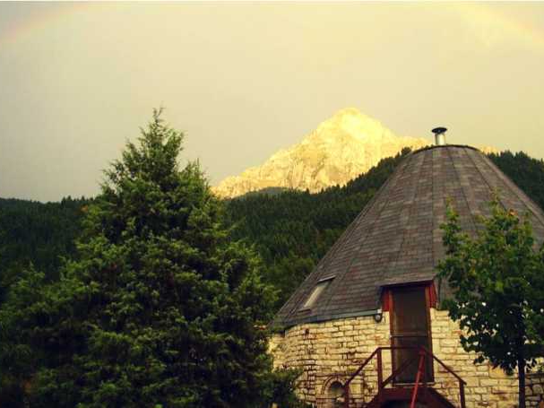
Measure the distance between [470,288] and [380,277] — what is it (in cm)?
549

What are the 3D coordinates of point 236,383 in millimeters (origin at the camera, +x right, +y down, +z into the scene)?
(-814, 4077, 13556)

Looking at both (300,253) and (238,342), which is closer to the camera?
(238,342)

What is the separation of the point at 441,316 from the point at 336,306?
11.1 ft

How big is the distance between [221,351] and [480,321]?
18.4ft

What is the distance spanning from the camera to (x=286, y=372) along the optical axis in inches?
588

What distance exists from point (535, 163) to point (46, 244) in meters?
54.0

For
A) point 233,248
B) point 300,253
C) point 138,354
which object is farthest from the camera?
point 300,253

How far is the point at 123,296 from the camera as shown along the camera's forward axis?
12.8 meters

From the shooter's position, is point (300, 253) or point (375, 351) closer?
point (375, 351)

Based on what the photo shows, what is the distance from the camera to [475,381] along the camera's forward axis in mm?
15868

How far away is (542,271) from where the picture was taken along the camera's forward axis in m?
11.9

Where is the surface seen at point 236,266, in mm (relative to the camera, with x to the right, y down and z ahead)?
(-877, 1537, 14604)

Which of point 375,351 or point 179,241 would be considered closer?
point 179,241

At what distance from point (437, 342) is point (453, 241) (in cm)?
431

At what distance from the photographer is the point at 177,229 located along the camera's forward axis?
14209mm

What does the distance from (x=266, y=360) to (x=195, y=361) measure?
5.66 ft

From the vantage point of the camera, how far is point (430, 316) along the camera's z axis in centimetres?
1664

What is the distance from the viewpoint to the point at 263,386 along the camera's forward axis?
13900mm

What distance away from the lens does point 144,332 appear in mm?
12735

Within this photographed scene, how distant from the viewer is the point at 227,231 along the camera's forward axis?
47.9 ft

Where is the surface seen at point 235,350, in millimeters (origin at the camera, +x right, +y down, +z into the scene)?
(-860, 3426, 13979)

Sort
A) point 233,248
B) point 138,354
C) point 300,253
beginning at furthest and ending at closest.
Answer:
point 300,253 > point 233,248 > point 138,354
